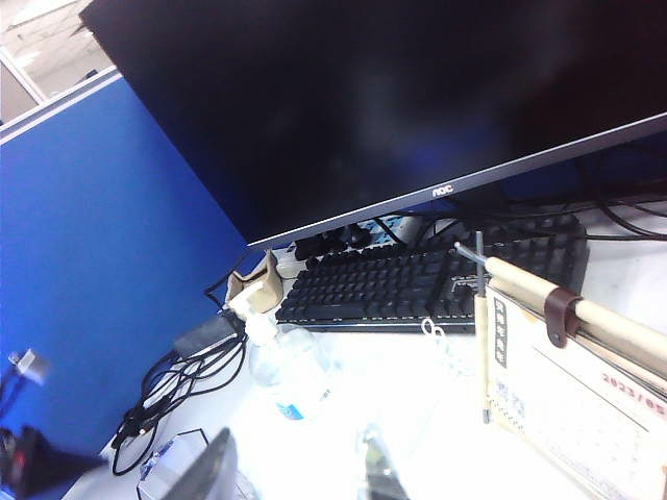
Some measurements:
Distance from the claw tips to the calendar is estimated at 27.4 centimeters.
